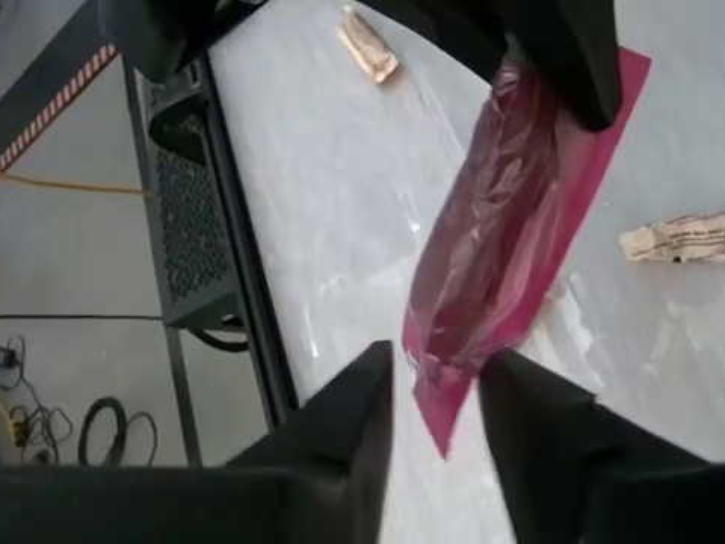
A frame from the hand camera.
Prompt: Vertically, in the gripper's view, how far is the pink-red packet from the jaws' center line? In cm, please. Tell me briefly.
Response: A correction of 4.3cm up.

Prompt: The gripper needs to line up with the pink-red packet; what side-to-side move does that take? In cm, please. Tell me briefly.
Response: 1.7cm right, roughly.

